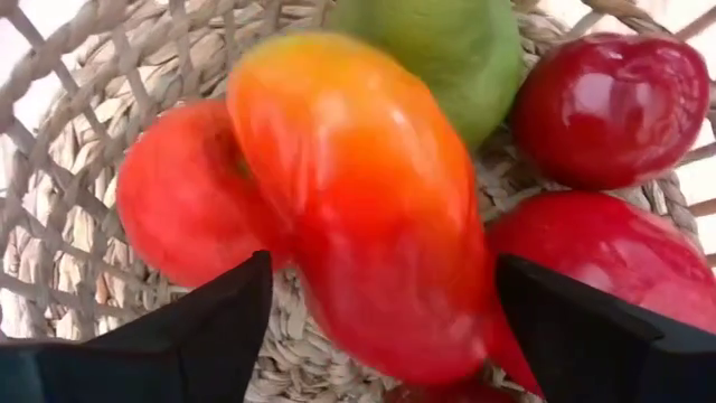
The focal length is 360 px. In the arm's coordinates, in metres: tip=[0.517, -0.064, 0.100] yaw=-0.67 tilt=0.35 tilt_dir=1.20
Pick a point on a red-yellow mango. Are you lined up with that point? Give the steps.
Red-yellow mango: pixel (358, 202)
Where the gripper would land: (390, 265)
Gap right in the picture ≈ -0.008 m
Gap up in the picture ≈ 0.019 m
Picture right, in the arm's axes = (cos(yaw), sin(yaw)) = (cos(-0.67), sin(-0.67)) = (0.784, -0.621)
Picture up, in the arm's axes = (-sin(yaw), cos(yaw)) = (0.621, 0.784)
Move = gap right × picture right + gap up × picture up = -0.008 × (0.784, -0.621) + 0.019 × (0.621, 0.784) = (0.006, 0.020) m
Goal = tip + move = (0.517, -0.064) + (0.006, 0.020) = (0.523, -0.044) m
Distance to move = √(0.006² + 0.020²) = 0.021 m
Lined up (within 0.02 m)? 0.021 ≥ 0.02, so no
